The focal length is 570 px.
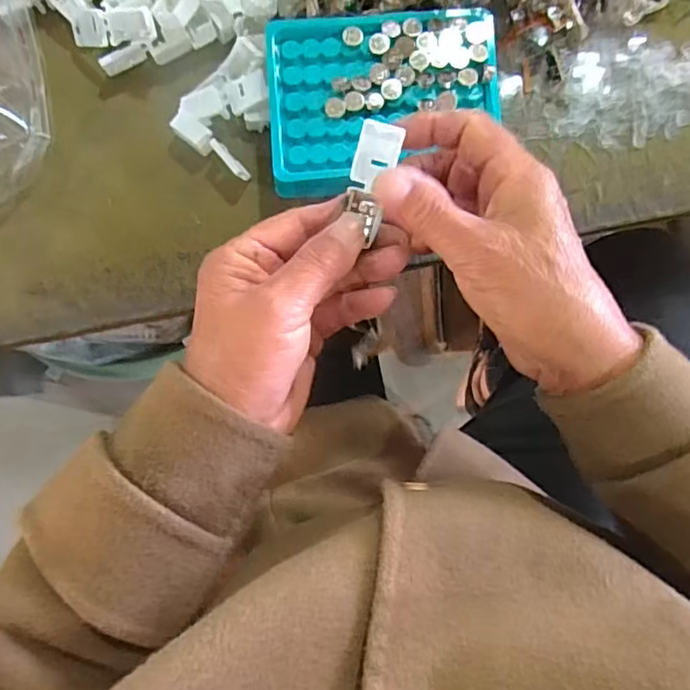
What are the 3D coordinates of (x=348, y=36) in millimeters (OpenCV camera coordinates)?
(2, -175, 327)

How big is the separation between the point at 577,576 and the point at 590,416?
66 millimetres

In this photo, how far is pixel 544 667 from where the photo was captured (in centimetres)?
18.6

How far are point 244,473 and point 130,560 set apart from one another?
2.21 inches

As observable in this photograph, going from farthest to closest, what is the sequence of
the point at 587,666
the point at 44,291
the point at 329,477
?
1. the point at 329,477
2. the point at 44,291
3. the point at 587,666

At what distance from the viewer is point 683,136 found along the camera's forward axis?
358mm

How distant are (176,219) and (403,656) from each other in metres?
0.271

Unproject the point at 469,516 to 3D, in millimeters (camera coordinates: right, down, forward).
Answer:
(51, 71, 237)

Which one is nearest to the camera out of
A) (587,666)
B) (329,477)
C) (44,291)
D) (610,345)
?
(587,666)

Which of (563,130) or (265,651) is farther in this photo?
(563,130)

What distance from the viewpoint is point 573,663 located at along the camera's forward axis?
7.28 inches

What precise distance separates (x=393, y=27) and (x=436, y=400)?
0.779m

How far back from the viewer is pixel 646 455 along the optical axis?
242mm

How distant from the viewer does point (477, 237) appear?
241 mm

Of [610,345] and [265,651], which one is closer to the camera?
[265,651]

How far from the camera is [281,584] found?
0.681 ft

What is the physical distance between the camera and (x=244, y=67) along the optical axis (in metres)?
0.346

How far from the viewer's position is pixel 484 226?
9.50 inches

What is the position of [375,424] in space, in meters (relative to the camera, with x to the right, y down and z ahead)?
(0.023, 0.059, 0.426)

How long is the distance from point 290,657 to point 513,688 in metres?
0.073

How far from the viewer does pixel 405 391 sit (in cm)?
105.0

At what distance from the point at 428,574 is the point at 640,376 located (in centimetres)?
11.5

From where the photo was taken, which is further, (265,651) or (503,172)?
(503,172)
